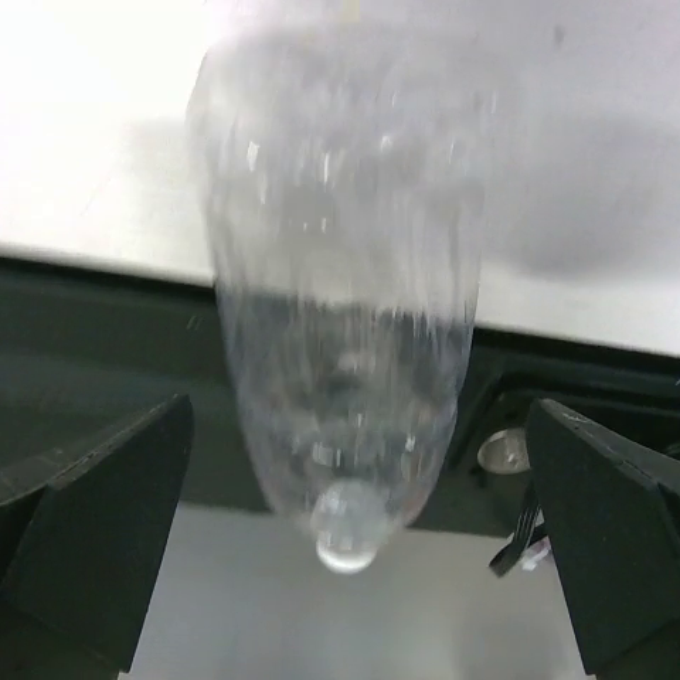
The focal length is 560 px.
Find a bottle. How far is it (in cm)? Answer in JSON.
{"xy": [347, 142], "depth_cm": 15.2}
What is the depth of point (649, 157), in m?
0.156
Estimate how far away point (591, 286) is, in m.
0.187
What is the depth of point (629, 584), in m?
0.091
